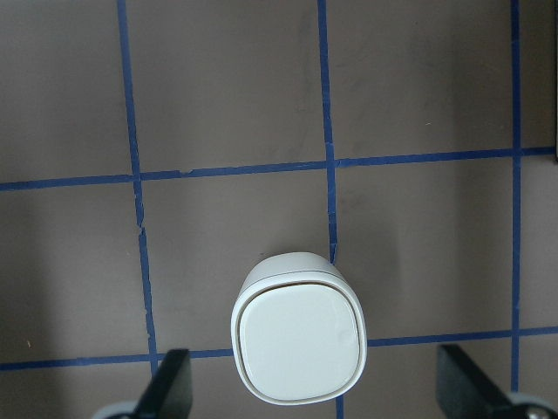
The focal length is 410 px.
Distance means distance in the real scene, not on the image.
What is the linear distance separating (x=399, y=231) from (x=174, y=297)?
29.9cm

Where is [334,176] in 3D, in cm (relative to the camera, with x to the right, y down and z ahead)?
(6.6, -4.1, 50.4)

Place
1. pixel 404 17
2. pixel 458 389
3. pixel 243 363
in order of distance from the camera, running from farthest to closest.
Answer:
pixel 404 17 → pixel 243 363 → pixel 458 389

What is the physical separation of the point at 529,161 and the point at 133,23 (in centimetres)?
50.9

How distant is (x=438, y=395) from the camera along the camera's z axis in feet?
0.47

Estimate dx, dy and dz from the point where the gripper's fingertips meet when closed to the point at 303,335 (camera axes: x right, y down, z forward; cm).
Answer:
(1.0, 6.4, 23.0)

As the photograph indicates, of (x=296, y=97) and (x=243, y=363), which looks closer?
(x=243, y=363)

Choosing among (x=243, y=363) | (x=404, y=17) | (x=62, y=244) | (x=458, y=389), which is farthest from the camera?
(x=62, y=244)

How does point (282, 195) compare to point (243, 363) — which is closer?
point (243, 363)

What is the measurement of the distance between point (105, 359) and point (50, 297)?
10.7 centimetres

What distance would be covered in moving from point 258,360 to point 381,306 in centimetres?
20.2

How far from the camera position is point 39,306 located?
523mm

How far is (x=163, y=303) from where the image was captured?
523 millimetres

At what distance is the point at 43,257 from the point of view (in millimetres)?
514

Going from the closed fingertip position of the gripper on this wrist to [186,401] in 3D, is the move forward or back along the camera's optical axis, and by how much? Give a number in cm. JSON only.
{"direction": "back", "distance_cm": 2.3}

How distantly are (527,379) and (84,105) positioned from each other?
66.9cm

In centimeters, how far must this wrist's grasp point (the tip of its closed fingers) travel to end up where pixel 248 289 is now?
24.1

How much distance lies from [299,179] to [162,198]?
17.2 cm

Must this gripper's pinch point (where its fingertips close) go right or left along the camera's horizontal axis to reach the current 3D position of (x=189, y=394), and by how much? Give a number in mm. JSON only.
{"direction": "left", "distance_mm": 44}

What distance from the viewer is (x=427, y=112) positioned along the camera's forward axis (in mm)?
495

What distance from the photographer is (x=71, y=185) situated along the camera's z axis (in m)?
0.50

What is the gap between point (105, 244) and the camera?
513mm

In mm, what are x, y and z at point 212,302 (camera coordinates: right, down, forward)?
(-88, 120, 523)

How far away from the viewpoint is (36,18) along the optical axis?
476mm

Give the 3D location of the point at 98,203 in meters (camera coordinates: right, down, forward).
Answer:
(-0.228, -0.007, 0.506)

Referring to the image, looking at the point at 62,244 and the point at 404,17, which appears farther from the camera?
the point at 62,244

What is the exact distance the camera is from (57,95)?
48.7cm
